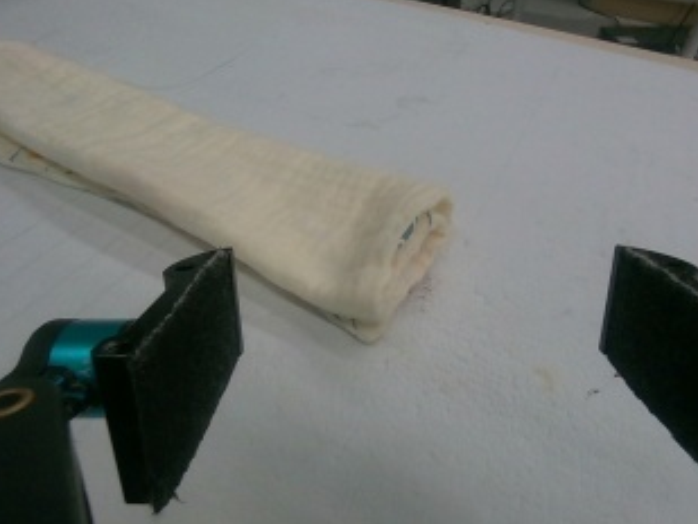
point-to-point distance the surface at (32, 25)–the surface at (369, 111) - 28.8 cm
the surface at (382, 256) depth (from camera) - 17.2 cm
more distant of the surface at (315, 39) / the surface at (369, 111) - the surface at (315, 39)
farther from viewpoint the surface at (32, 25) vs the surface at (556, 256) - the surface at (32, 25)
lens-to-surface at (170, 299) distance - 7.9 cm
